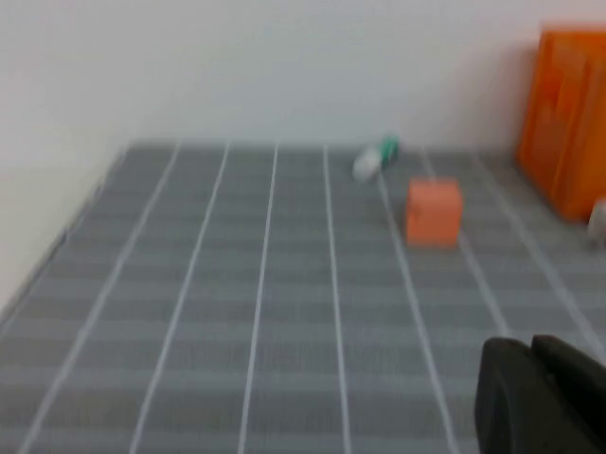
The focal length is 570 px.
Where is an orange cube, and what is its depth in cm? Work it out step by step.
Position in the image: (435, 212)
Opposite edges: (405, 212), (461, 213)
Size in the image = sqrt((461 - 405)^2 + (213 - 212)^2) = 56 px
Real size: about 4.1 cm
Distance = focal length * real size / size in the image = 570 * 4.1 / 56 = 41.7 cm
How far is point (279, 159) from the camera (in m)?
0.592
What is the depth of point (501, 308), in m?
0.376
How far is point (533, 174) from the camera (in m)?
0.545
